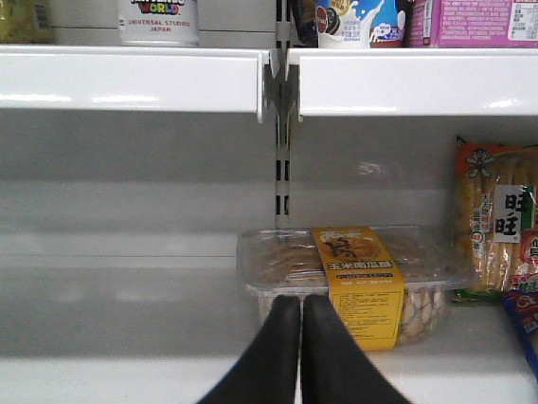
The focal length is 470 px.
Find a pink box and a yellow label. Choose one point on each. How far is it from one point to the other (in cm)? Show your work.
Pink box: at (442, 23), depth ≈ 30.5 cm
Yellow label: at (363, 274), depth ≈ 45.0 cm
Offset in the image plane ≈ 18.5 cm
Depth offset = 45.0 - 30.5 = 14.5 cm
Straight-line distance = √(offset in the image plane² + depth offset²) = √(18.5² + 14.5²) = 23.5 cm
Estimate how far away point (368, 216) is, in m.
0.647
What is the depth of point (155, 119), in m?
0.595
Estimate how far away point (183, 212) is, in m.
0.643
